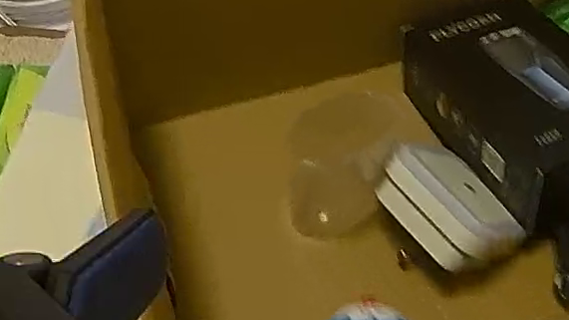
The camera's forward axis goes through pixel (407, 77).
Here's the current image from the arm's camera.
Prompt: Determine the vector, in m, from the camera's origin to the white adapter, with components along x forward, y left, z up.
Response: [0.320, -0.029, -0.072]

